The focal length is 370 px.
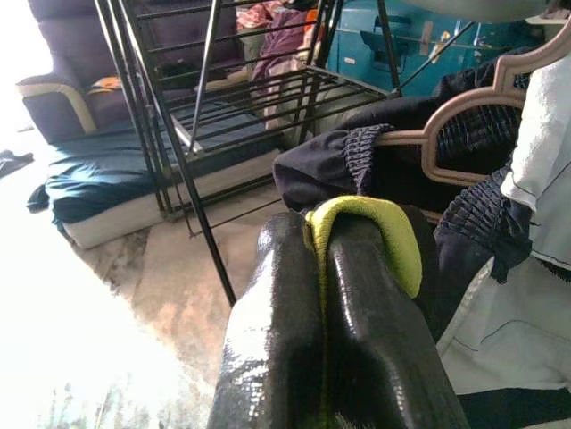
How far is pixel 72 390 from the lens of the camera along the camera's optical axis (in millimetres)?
851

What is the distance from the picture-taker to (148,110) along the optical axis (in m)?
0.951

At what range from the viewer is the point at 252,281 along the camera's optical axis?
0.223ft

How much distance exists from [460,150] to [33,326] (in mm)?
1187

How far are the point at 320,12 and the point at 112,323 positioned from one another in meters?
1.050

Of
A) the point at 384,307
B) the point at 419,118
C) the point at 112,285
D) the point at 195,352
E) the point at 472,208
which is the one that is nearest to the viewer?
the point at 384,307

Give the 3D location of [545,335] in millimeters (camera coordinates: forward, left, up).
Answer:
(225, -159, -75)

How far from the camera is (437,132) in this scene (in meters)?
0.235

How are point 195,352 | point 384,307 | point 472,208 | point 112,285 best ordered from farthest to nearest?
point 112,285
point 195,352
point 472,208
point 384,307

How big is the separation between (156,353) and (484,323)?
88.7 centimetres

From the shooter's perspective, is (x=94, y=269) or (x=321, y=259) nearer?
(x=321, y=259)

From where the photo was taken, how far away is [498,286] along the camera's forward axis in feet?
0.646

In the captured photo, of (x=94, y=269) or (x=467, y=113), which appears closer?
(x=467, y=113)

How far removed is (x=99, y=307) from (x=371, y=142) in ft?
3.439

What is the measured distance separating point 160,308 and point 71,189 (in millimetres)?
518

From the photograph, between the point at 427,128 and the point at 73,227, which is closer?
the point at 427,128

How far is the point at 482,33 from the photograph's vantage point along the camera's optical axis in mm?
824

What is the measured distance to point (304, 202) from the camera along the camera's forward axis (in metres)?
0.324

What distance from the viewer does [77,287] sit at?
1.122 m

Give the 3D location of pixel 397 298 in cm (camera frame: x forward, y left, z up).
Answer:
(6.2, -1.8, -1.4)

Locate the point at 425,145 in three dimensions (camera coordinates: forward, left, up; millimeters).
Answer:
(243, -91, 46)

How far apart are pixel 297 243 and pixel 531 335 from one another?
0.735 ft

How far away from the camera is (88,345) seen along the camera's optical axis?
948 millimetres
